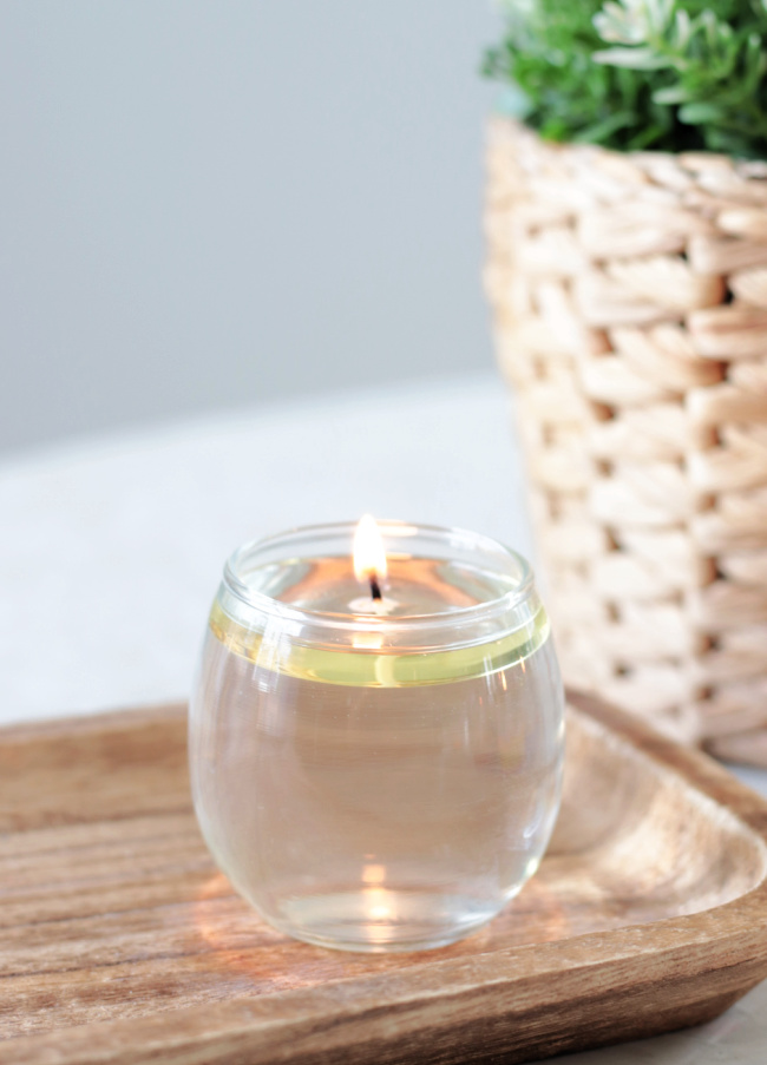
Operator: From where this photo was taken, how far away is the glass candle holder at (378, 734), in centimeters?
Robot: ~37.1 cm
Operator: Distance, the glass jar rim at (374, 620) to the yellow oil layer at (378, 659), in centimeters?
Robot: ~0.8 cm
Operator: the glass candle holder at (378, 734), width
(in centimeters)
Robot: ~7.3 cm
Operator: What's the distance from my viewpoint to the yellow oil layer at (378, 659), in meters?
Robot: ~0.374 m
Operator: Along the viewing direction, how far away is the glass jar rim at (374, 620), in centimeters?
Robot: ~37.3 cm
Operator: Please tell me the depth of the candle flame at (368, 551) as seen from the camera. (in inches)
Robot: ~16.2 in
